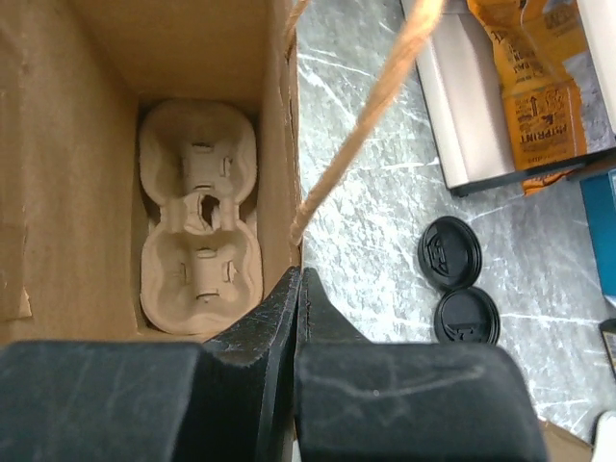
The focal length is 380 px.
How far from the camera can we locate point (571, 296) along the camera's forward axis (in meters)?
0.547

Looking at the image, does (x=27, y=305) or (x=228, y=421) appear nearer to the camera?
(x=228, y=421)

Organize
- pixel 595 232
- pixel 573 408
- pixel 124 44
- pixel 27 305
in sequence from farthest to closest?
pixel 595 232
pixel 573 408
pixel 124 44
pixel 27 305

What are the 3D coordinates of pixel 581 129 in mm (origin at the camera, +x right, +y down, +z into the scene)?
(343, -128, 482)

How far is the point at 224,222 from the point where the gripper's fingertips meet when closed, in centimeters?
19.7

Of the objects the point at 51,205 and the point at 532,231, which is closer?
the point at 51,205

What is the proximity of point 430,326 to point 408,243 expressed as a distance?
0.350 feet

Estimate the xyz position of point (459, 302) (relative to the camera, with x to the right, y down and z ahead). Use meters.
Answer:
(0.182, 0.093, 0.476)

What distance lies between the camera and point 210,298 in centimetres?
33.5

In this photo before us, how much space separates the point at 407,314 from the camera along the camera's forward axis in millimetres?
458

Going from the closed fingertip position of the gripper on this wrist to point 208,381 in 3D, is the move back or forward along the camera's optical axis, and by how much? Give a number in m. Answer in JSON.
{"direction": "back", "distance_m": 0.112}

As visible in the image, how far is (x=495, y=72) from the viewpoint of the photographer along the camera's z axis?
514 millimetres

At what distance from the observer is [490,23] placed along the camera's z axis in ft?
1.547

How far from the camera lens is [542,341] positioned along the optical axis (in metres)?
0.521

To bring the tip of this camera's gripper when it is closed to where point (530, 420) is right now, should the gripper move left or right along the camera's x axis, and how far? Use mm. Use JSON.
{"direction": "right", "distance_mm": 23}

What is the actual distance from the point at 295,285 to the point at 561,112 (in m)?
0.500

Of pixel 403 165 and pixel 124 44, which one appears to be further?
pixel 403 165

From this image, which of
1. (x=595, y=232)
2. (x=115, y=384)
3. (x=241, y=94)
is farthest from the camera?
(x=595, y=232)

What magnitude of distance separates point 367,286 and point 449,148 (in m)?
0.205

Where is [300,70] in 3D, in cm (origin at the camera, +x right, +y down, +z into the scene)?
(-1.7, -18.8, 44.9)

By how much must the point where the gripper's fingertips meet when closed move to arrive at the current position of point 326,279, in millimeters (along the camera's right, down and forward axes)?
(18, 39, 280)

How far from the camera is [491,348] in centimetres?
3.4

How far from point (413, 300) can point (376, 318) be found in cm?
5.4

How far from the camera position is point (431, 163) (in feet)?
1.622

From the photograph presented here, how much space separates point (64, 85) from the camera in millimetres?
223

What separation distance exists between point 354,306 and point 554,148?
32.5 cm

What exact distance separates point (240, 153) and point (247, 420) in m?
0.303
